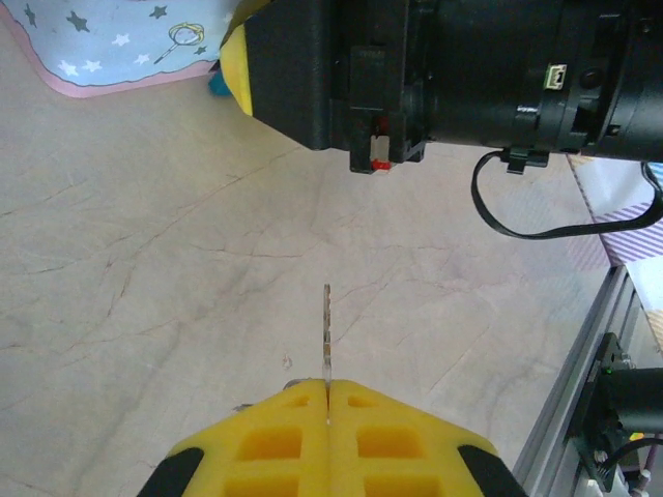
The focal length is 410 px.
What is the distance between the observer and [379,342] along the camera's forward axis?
23.9 centimetres

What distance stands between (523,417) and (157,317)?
0.975 feet

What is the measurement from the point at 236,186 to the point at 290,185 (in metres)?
0.035

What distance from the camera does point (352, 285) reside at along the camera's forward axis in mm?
237

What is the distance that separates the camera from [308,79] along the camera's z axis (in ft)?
0.494

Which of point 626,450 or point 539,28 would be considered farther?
point 626,450

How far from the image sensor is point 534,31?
12.2cm

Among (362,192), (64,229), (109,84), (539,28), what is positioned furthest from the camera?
(362,192)

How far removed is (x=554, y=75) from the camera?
12.2 cm

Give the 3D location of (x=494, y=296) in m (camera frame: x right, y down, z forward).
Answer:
(0.143, 0.040, 0.344)

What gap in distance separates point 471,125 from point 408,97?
0.027 m

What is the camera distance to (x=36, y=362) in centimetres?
13.2

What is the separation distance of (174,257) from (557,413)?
0.363m

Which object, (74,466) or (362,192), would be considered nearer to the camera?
(74,466)

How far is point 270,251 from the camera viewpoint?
0.675 ft

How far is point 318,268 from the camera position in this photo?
22.3cm

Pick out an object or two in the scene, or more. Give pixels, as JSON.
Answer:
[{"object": "slim pale metal key", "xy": [327, 331]}]

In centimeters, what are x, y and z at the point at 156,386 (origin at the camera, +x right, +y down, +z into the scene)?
(-6.4, 5.2, 15.4)
